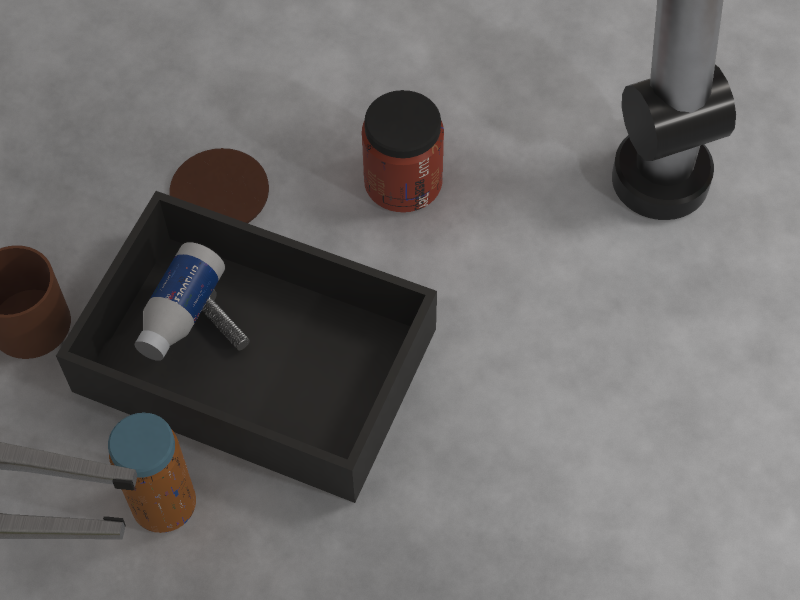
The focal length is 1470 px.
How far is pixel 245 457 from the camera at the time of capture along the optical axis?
4.540ft

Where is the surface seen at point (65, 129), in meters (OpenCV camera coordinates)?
(-0.361, -0.184, 1.586)

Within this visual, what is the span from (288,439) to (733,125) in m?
0.53

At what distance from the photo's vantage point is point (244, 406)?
1415 mm

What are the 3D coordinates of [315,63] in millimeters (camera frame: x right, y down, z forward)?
(-94, -262, 1629)

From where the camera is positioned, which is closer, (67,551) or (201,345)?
(67,551)

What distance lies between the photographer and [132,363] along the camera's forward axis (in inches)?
56.66

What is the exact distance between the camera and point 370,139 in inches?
56.96

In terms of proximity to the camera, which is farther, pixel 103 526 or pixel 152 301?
pixel 152 301

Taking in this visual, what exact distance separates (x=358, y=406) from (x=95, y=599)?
0.30 m

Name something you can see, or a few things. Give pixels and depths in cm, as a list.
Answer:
- bolt (224, 323): 143.7 cm

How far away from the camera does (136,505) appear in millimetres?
1299

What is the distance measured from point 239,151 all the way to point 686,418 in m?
0.54

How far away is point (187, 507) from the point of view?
133.5cm

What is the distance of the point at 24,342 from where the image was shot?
1417mm

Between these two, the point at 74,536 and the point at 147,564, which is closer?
the point at 74,536

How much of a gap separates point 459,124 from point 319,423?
0.38 meters

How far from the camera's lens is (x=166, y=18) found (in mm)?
1663
